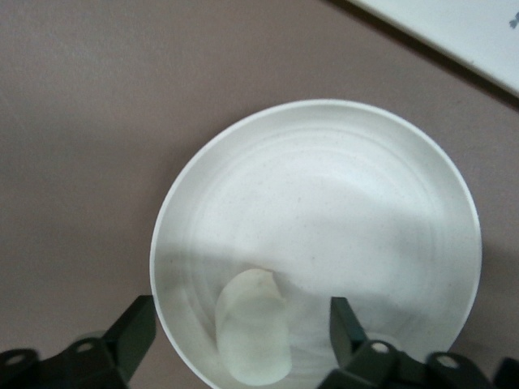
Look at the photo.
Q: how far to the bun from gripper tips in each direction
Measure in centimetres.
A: That's 0.5 centimeters right, 1.7 centimeters down and 1.2 centimeters forward.
